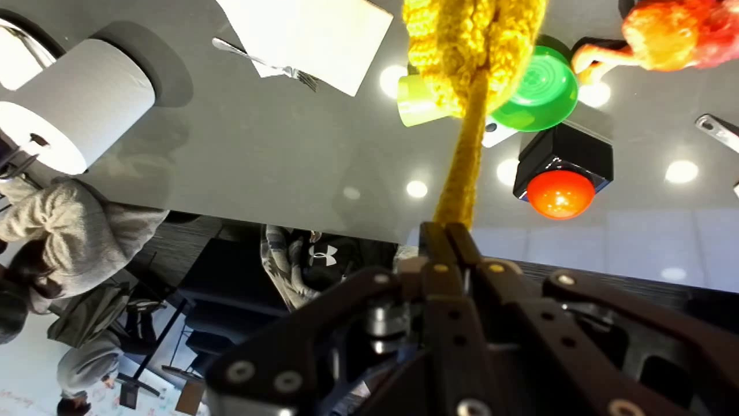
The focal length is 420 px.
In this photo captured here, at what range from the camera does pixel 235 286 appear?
296.5 cm

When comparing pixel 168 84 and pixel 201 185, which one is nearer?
pixel 168 84

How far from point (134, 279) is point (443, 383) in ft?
17.59

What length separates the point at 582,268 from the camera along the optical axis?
0.87m

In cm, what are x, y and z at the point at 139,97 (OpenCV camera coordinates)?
(-46.8, -22.5, 86.0)

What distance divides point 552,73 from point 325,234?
761 millimetres

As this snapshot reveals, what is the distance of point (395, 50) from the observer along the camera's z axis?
2.070 ft

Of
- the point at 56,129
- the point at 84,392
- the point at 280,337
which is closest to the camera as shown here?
the point at 280,337

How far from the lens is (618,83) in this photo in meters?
0.56

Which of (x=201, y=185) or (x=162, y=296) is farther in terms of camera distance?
(x=162, y=296)

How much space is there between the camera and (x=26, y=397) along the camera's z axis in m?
4.04

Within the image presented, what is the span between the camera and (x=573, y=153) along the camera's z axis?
0.59 m

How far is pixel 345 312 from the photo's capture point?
0.342 ft

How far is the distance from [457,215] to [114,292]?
5199 millimetres

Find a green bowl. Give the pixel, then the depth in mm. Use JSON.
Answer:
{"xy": [542, 92], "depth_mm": 597}

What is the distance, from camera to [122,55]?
2.709 ft

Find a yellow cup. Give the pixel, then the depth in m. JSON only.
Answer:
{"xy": [419, 101], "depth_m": 0.602}

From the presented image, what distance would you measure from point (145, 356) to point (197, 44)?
17.018 ft

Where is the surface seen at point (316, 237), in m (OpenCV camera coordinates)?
(-0.151, 0.084, 1.199)
